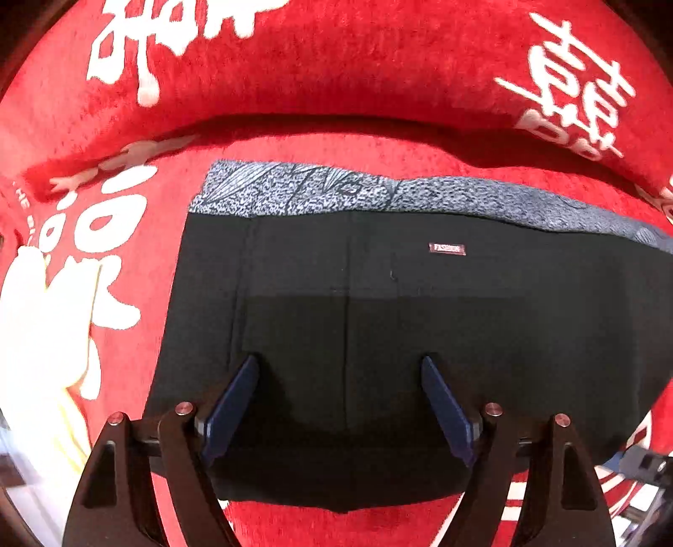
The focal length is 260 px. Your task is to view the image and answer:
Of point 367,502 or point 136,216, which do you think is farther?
point 136,216

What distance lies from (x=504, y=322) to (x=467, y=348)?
3.1 cm

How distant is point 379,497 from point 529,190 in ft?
0.707

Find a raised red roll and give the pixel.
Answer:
(294, 50)

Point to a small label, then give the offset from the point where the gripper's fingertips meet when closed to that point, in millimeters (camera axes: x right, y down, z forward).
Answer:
(446, 248), offset (61, -56, 5)

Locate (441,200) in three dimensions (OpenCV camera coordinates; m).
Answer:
(0.062, -0.051, 0.140)

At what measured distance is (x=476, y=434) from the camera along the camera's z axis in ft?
0.212

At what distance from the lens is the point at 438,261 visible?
0.133 m

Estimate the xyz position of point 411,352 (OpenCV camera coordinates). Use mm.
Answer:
(35, 32, 118)

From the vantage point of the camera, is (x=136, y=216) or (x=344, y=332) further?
(x=136, y=216)

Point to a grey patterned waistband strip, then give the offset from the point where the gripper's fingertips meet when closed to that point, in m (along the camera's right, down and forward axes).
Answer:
(336, 189), offset (0.000, -0.090, 0.010)

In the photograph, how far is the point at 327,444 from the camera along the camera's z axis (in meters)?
0.104

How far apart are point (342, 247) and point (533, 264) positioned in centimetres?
12.4

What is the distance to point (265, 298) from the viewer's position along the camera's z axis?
12.8 centimetres

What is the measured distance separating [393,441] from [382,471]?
17 mm

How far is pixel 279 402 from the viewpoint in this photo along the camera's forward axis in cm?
11.1

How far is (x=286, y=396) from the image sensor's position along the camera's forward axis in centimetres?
11.2

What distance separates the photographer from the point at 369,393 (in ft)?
0.368

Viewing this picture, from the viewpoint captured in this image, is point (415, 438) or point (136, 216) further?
point (136, 216)

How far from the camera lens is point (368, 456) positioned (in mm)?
102

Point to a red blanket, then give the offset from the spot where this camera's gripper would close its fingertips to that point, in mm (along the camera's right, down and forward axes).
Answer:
(336,71), offset (-1, -177, -1)
